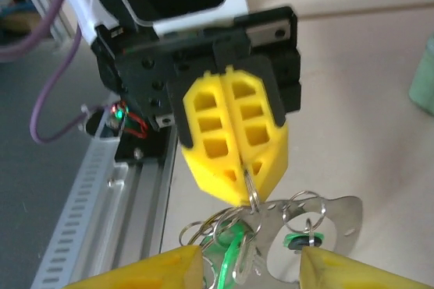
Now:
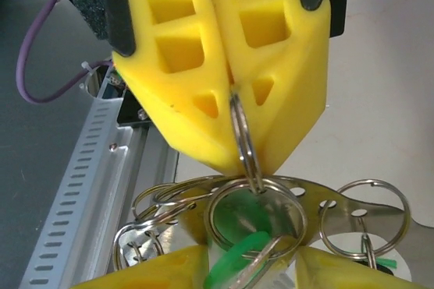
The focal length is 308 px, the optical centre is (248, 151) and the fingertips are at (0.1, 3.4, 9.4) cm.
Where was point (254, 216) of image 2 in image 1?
[240, 222]
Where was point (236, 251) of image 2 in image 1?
[231, 250]
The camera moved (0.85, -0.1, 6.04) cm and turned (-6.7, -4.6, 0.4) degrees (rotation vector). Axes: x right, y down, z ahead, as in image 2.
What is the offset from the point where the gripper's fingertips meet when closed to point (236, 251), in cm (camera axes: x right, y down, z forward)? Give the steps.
Same point in image 1: (231, 250)
Lens distortion: small
With the camera's turn undone = (231, 250) rotated by (6.7, 4.6, -0.4) degrees = (256, 211)
Disparity in y = 211 - 251 = -40 px
Pixels from centre = 211 - 151 = 60 px
Depth = (focal length * move down - pixels from centre * move ahead) / disparity = (308 * (-0.1) - 60 * 6.04) / (-40) = (-30.8 - 362.4) / (-40) = -393.2 / (-40) = 9.8 cm
Right of the camera = (x - centre x) * depth / focal length = (236 - 248) * 9.8 / 308 = -0.4 cm
Down from the camera = (y - centre y) * depth / focal length = (251 - 151) * 9.8 / 308 = 3.2 cm
From the fingertips = (right, down, depth) - fingertips = (-0.4, 3.2, 9.8) - (0.1, 3.4, 9.4) = (-0.5, -0.2, 0.4) cm
Between the fingers? yes
